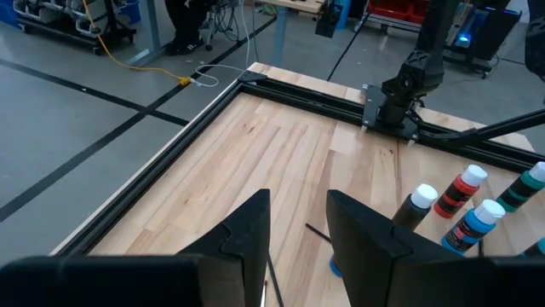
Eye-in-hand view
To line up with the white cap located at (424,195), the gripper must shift right.
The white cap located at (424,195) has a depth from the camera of 36 cm.
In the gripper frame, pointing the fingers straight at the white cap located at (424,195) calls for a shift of 19 cm right and 12 cm down.
